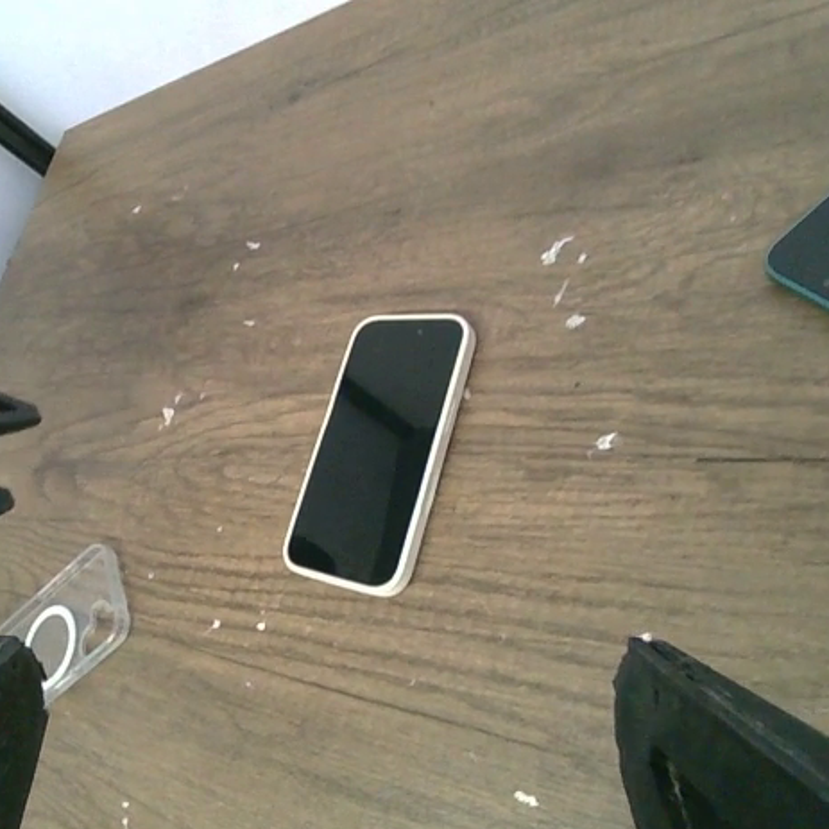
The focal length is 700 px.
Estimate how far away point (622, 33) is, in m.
0.393
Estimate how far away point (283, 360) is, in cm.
44.8
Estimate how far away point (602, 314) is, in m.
0.334
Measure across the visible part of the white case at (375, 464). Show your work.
Real size: about 15.2 cm
Opposite edges: (339, 586), (421, 314)
Apparent size = sqrt((421 - 339)^2 + (586 - 314)^2) = 284 px
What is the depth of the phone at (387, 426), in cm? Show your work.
Real size: about 15.0 cm
Opposite edges: (340, 584), (421, 315)
Apparent size = sqrt((421 - 340)^2 + (584 - 315)^2) = 281 px
Depth = focal length * real size / apparent size = 700 * 15.0 / 281 = 37.4 cm
